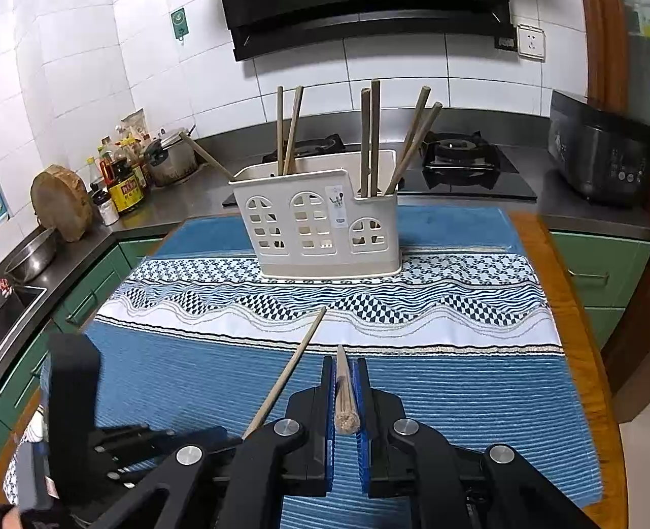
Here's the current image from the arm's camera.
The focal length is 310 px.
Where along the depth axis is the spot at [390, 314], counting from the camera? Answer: 13.0 inches.
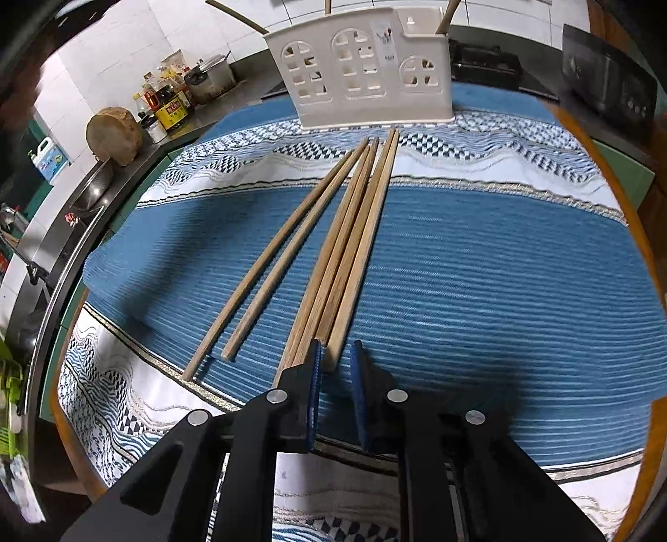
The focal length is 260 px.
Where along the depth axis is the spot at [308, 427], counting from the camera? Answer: 2.7 inches.
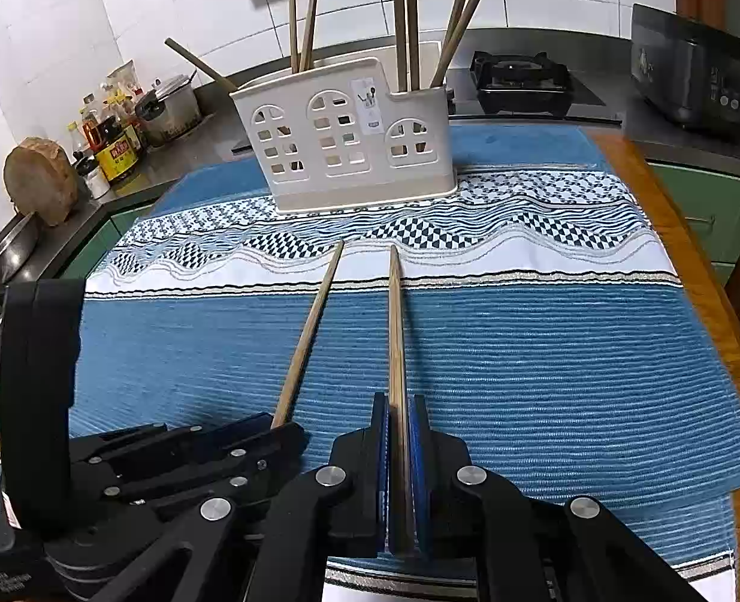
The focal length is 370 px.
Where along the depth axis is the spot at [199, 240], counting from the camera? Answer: 15.6 inches.
